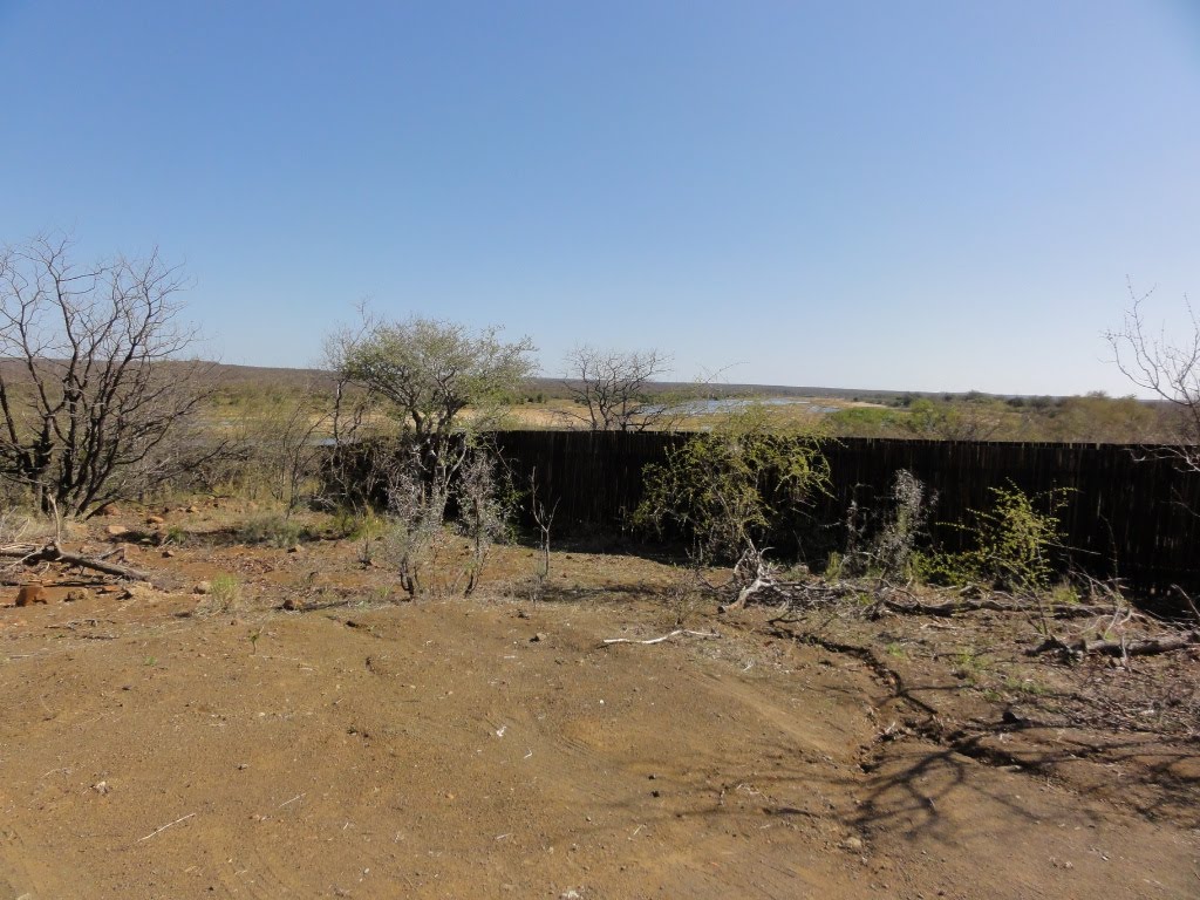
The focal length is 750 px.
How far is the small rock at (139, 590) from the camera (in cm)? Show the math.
Endpoints: (123, 591), (160, 592)
Actual size ~ 34.3 cm
Size in the image = sqrt((160 - 123)**2 + (592 - 591)**2) = 37 px
Depth = focal length * actual size / size in the image = 750 * 34.3 / 37 = 695.3 cm
